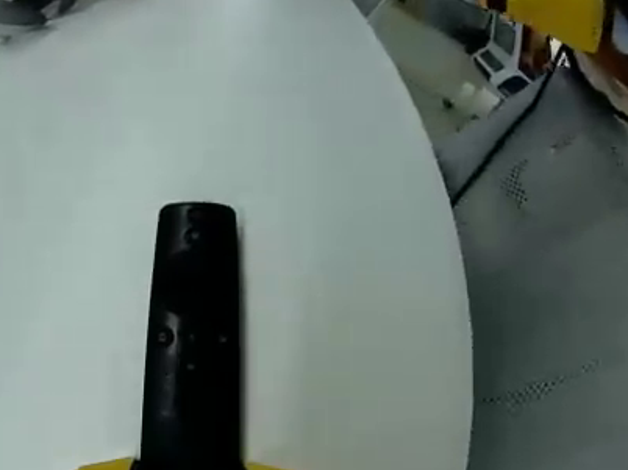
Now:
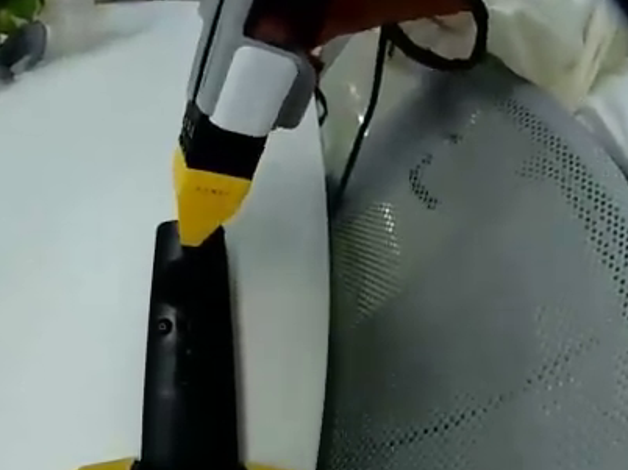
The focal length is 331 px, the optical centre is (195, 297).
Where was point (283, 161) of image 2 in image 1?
[394, 133]
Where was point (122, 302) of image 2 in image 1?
[300, 288]
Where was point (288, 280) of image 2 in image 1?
[431, 262]
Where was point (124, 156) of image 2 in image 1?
[238, 113]
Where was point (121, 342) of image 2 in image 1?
[310, 333]
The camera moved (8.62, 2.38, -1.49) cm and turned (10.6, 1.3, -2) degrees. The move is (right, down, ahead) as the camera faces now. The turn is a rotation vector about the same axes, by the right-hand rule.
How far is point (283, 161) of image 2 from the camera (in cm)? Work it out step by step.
In image 1: (394, 133)
Lens distortion: too large to triangulate
Depth: about 24.3 cm
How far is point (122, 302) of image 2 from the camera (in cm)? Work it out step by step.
In image 1: (300, 288)
Lens distortion: small
Corrected for the turn = (300, 288) rotated by (-10.6, -1.3, 2) degrees = (292, 353)
Shift in x = 292 - 122 = 170 px
Pixels from centre = 292 - 195 = 97 px
Depth = (focal length * move right - pixels from centre * move ahead) / shift = (331 * 8.62 - 97 * (-1.49)) / 170 = (2853.22 - (-144.53)) / 170 = 2997.75 / 170 = 17.6 cm
